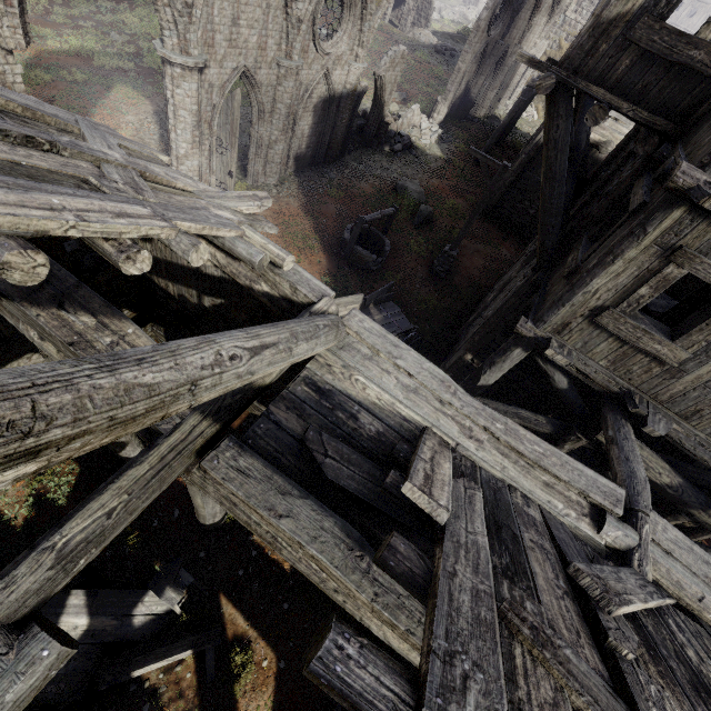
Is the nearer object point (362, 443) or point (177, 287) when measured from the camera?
point (362, 443)

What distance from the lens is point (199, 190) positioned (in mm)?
4812

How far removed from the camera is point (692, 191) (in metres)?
4.29

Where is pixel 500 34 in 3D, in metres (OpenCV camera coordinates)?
(9.37, -20.72, 22.98)

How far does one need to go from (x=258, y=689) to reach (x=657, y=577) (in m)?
6.61

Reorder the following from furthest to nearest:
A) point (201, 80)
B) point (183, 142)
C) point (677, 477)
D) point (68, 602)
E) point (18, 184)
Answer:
point (183, 142) > point (201, 80) > point (677, 477) > point (68, 602) > point (18, 184)

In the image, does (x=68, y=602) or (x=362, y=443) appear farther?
(x=68, y=602)

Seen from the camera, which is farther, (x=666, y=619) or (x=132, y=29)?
(x=132, y=29)

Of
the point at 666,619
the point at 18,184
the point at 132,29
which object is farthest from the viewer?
the point at 132,29

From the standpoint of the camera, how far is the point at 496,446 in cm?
459

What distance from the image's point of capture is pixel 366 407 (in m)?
4.36

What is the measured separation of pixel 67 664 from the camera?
567 centimetres

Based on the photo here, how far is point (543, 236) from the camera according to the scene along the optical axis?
7566 millimetres

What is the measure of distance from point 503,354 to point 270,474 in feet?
17.1

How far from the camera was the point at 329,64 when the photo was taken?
550 inches

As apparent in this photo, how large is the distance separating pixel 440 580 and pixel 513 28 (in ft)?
109

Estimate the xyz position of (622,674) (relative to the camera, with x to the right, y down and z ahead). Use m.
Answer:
(1.58, 1.89, 2.10)

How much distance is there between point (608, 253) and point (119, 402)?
20.6 ft

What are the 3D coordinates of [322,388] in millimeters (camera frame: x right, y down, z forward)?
(-399, 399, 4328)

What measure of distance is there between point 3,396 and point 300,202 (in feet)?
51.5

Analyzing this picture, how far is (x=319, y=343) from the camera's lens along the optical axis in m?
3.97

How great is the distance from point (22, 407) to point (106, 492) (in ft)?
7.09

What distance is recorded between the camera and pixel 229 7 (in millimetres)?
9922
